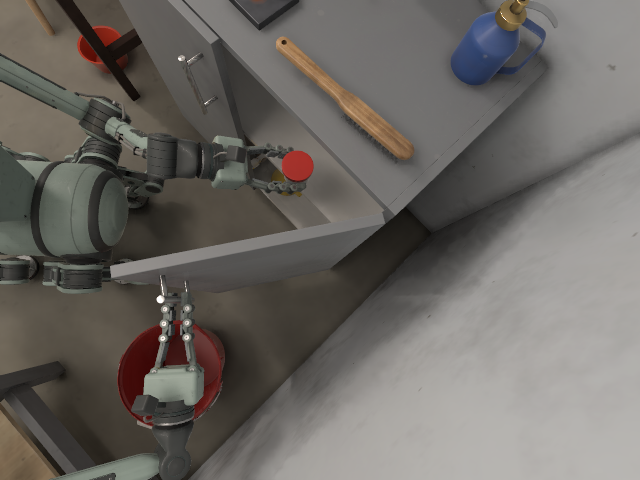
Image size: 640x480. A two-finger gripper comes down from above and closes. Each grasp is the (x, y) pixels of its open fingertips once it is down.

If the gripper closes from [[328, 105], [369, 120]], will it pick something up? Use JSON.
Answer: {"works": false, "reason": "too_narrow"}

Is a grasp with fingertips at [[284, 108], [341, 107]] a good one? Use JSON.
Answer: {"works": false, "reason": "finger_hits_object"}

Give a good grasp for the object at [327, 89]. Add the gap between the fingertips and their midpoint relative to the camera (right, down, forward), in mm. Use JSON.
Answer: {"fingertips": [[334, 130], [341, 83]], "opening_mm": 84, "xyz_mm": [28, -209, 528]}

